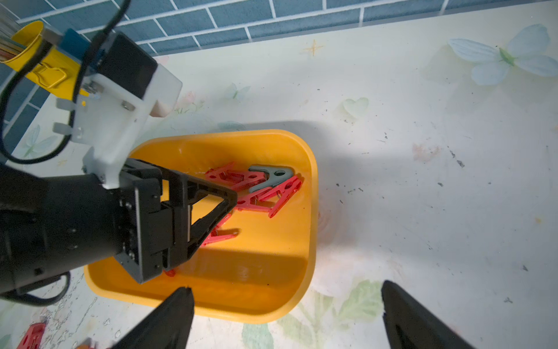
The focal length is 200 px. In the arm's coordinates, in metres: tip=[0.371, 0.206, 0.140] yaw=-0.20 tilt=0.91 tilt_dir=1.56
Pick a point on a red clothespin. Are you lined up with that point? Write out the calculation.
Red clothespin: pixel (289, 187)
Where the gripper would land if lowered vertically: (302, 286)
Error right in the picture: about -0.019 m
Error up in the picture: about 0.100 m
Picture right, in the arm's axes = (cos(yaw), sin(yaw)) = (cos(-0.20), sin(-0.20)) = (0.980, -0.199)
Picture up, in the arm's axes = (-sin(yaw), cos(yaw)) = (0.199, 0.980)
Move = error right * picture right + error up * picture up = -0.019 * (0.980, -0.199) + 0.100 * (0.199, 0.980) = (0.001, 0.102) m
Goal = tip + move = (0.371, 0.206) + (0.001, 0.102) = (0.372, 0.308) m
Length of the move = sqrt(0.001^2 + 0.102^2) = 0.102 m
Lined up (within 0.02 m)? 0.102 >= 0.02, so no
